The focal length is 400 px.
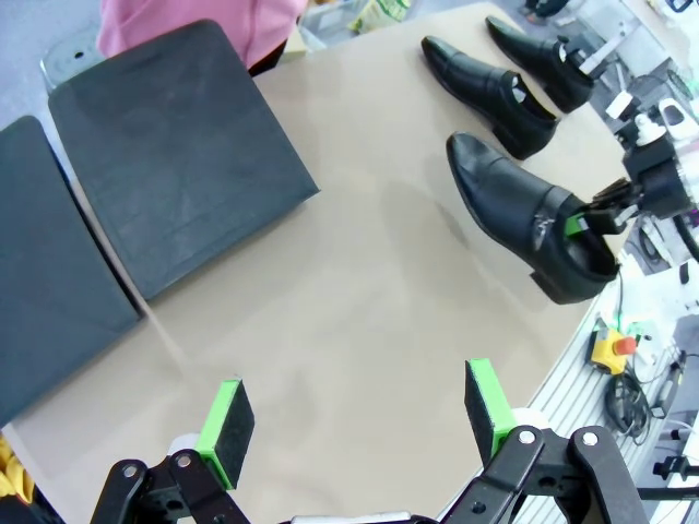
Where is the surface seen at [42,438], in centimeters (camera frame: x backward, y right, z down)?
(-31.3, -34.1, 18.8)

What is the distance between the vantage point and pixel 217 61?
38.0cm

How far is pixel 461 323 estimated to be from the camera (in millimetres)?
499

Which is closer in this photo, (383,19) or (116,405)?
(116,405)

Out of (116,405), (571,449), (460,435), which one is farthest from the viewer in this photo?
(460,435)

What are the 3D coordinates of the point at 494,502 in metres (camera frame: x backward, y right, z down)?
(-0.071, 0.031, 0.050)

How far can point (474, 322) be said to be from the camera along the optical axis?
1.656ft

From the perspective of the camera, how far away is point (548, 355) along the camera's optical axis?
0.528 m

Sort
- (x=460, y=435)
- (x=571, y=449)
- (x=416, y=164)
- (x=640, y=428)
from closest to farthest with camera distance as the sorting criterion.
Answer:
(x=571, y=449)
(x=460, y=435)
(x=416, y=164)
(x=640, y=428)

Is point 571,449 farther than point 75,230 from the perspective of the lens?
No

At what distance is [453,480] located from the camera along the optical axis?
0.436 metres

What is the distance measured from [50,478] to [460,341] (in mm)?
530

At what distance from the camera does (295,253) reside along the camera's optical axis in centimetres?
46.0

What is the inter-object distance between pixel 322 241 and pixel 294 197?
0.080 metres

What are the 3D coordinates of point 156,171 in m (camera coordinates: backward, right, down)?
(-0.351, -0.190, -0.095)

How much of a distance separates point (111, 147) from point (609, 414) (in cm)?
97.0

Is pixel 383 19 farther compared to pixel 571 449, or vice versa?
pixel 383 19

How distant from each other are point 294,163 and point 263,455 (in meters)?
0.317

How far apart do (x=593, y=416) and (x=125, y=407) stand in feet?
2.748

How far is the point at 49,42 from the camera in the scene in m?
1.147

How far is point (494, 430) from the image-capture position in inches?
3.83

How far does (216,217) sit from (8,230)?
0.720 ft

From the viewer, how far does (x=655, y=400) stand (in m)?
0.744
